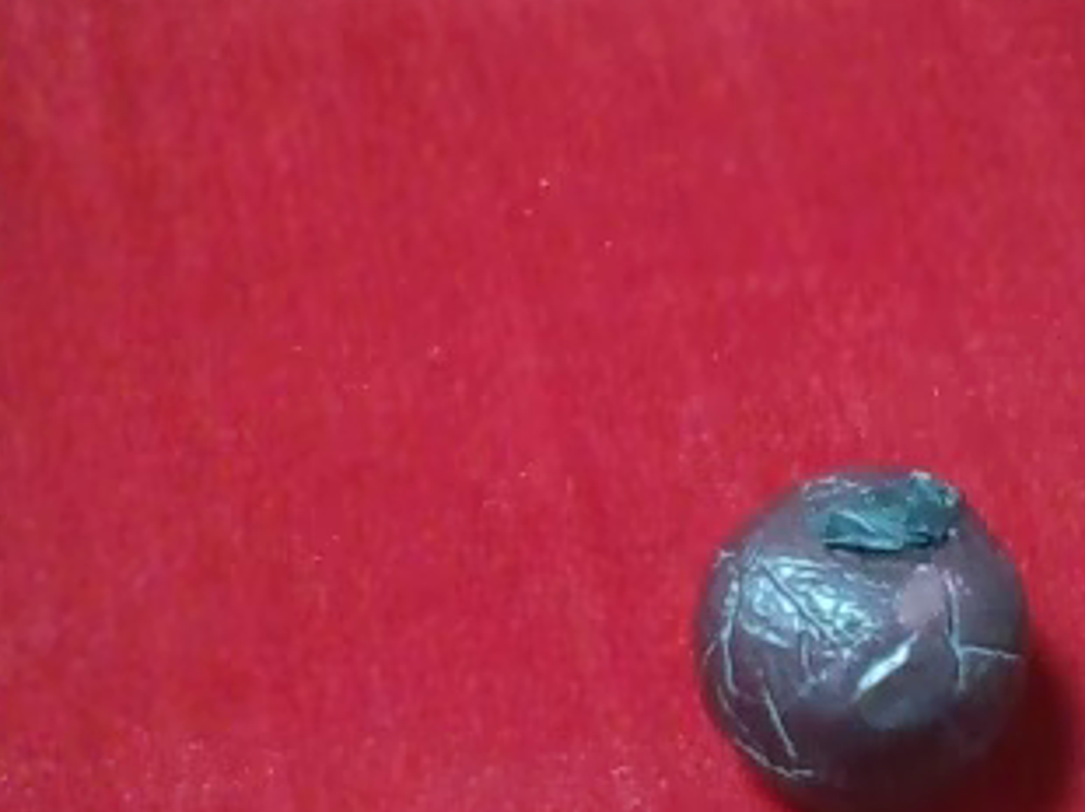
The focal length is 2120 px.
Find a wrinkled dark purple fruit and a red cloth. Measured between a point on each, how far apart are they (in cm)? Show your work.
Wrinkled dark purple fruit: pixel (862, 624), depth ~ 36.7 cm
Red cloth: pixel (201, 327), depth ~ 47.5 cm
Difference across the image ~ 14.9 cm
Depth difference = 47.5 - 36.7 = 10.8 cm
Straight-line distance = sqrt(difference across the image**2 + depth difference**2) = sqrt(14.9**2 + 10.8**2) = 18.4 cm
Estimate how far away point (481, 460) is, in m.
0.453
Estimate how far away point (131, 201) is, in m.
0.494
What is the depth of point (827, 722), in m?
0.369
